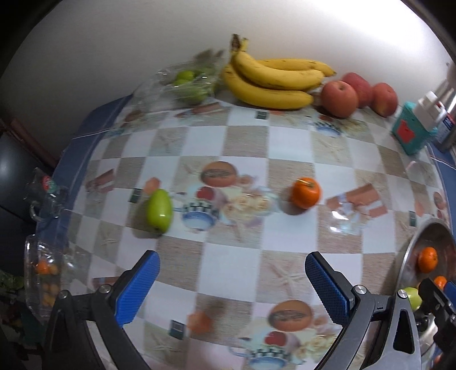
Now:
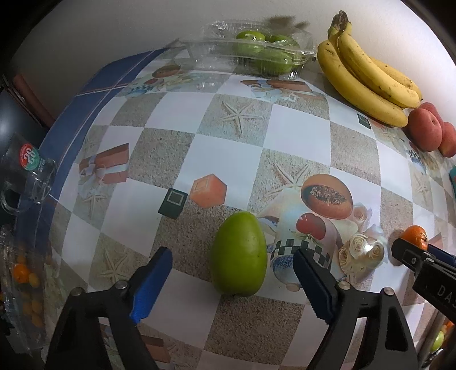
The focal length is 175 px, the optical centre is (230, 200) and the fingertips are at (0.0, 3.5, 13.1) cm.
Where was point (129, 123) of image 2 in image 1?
[112, 156]
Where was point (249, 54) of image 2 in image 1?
[176, 95]
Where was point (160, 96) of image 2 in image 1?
[128, 136]
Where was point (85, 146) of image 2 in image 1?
[87, 174]
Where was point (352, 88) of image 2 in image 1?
[246, 94]
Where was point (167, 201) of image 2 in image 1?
[133, 195]
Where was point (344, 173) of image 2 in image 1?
[232, 157]
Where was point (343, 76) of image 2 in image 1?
[239, 87]
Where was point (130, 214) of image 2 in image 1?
[115, 206]
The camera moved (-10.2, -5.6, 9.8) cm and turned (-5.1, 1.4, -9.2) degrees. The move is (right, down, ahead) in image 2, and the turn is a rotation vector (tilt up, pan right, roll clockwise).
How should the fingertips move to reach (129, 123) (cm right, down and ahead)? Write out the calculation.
Same point in image 1: (112, 156)
Lens distortion: too large to triangulate
Depth by eye ≈ 17.6 cm
Right of the camera ≈ -12.6 cm
Down from the camera ≈ -9.5 cm
From the fingertips = (right, down, depth) − fingertips = (-12.6, -9.5, 17.6) − (0.0, 3.5, 13.1) = (-12.6, -13.0, 4.5) cm
Is that point where the fingertips would close? no
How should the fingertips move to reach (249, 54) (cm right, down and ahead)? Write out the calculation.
Same point in image 1: (176, 95)
Lens distortion: too large to triangulate
Depth by eye ≈ 16.9 cm
Right of the camera ≈ 2.4 cm
Down from the camera ≈ -19.1 cm
From the fingertips = (right, down, depth) − fingertips = (2.4, -19.1, 16.9) − (0.0, 3.5, 13.1) = (2.4, -22.6, 3.8) cm
Is that point where the fingertips would close? no
